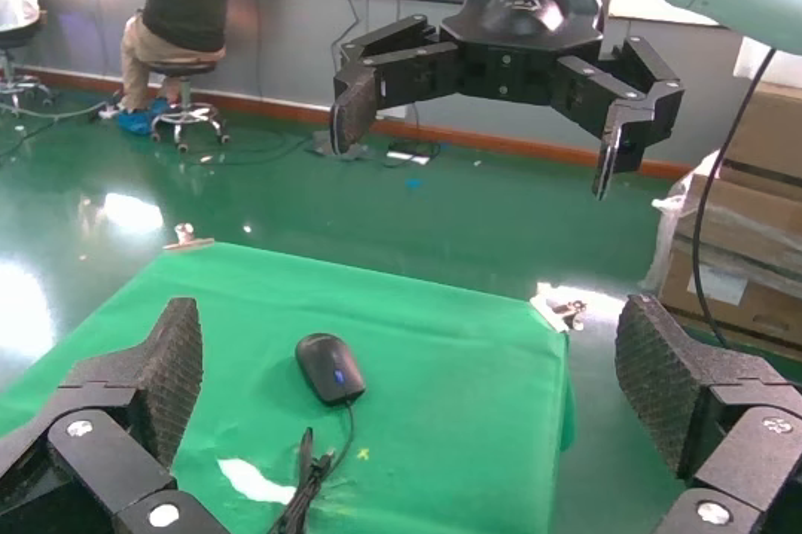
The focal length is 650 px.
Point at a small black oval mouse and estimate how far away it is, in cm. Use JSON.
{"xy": [331, 368], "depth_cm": 71.0}
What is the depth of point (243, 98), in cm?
349.1
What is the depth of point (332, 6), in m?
3.061
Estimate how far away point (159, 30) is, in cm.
295.1
